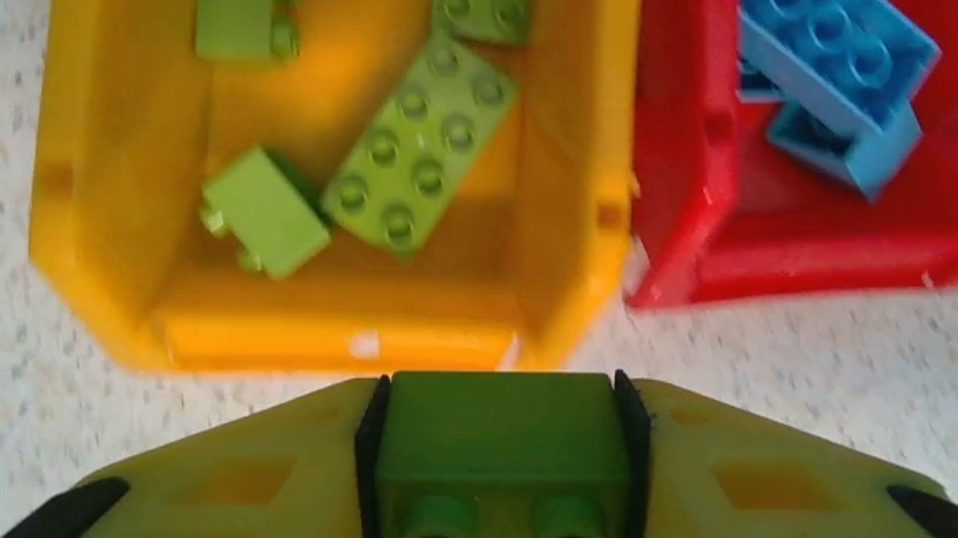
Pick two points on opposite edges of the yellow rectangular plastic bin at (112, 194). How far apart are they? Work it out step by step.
True size ≈ 12.0 cm
Edges: (45, 71), (635, 76)
Apparent size = √((635 − 45)² + (76 − 71)²) = 590 px
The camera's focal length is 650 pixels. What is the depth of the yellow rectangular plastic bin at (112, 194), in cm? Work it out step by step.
Distance = focal length × true size / apparent size = 650 × 12.0 / 590 = 13.2 cm
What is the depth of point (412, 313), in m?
0.176
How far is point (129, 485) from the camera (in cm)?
6.1
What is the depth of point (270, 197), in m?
0.174
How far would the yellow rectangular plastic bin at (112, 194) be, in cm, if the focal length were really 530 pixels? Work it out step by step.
Distance = focal length × true size / apparent size = 530 × 12.0 / 590 = 10.8 cm
